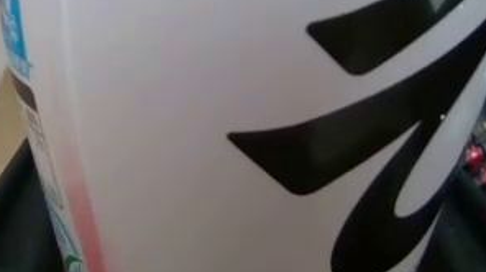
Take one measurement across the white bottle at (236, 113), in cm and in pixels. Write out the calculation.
Real span ≈ 5.6 cm
Edges: (28, 113), (478, 113)
Span in the image = 478 - 28 = 450 px
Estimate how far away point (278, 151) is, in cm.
6.0
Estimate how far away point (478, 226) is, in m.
0.087
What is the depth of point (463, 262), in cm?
7.9
